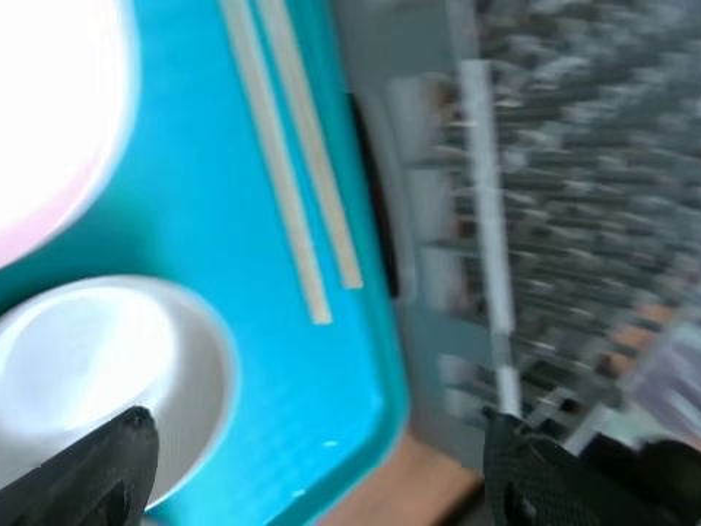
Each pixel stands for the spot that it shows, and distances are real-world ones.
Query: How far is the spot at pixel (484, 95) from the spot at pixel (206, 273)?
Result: 17.7cm
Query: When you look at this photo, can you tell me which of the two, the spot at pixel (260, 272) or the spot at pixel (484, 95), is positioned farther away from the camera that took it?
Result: the spot at pixel (260, 272)
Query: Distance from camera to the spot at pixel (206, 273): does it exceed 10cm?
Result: yes
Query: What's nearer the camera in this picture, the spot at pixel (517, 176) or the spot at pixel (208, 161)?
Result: the spot at pixel (208, 161)
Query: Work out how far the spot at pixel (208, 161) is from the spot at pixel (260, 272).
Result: 7.5cm
